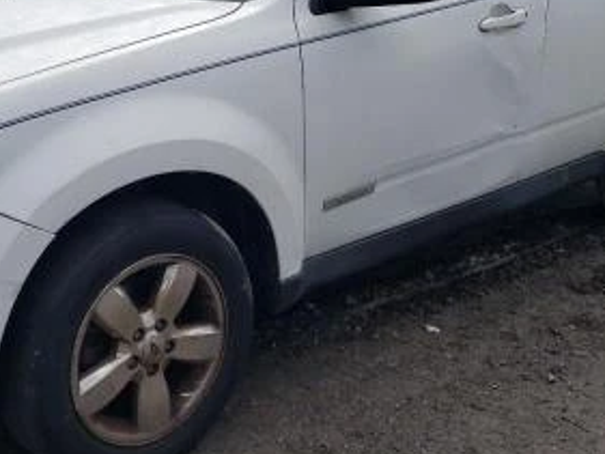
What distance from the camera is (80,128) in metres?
2.84

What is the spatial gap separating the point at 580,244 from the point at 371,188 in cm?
177

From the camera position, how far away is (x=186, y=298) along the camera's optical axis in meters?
3.17

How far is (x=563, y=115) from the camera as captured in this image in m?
4.39

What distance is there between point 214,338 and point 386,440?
0.63m

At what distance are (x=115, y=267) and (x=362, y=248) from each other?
104 cm

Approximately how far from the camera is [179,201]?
3.23 metres

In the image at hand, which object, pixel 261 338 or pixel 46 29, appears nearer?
pixel 46 29

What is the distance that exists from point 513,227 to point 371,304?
115 cm

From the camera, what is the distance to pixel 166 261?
10.1 ft

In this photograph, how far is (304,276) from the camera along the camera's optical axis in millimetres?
3568

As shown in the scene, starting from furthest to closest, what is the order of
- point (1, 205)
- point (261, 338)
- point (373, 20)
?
1. point (261, 338)
2. point (373, 20)
3. point (1, 205)

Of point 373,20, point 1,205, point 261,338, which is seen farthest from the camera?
point 261,338

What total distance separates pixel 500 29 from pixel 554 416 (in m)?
1.27

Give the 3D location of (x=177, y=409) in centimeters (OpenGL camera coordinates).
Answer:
(-35, -51, -329)

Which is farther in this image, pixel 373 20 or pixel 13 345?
pixel 373 20

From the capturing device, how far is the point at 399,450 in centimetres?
346

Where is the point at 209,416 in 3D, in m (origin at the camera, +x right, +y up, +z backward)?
(-0.27, -0.54, -3.37)

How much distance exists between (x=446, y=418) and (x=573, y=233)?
1859mm

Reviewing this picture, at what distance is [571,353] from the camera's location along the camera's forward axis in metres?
4.14

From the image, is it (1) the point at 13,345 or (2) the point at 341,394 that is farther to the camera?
(2) the point at 341,394

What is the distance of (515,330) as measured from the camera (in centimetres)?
429

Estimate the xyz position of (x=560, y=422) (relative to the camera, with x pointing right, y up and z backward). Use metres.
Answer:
(0.78, -0.59, -3.68)
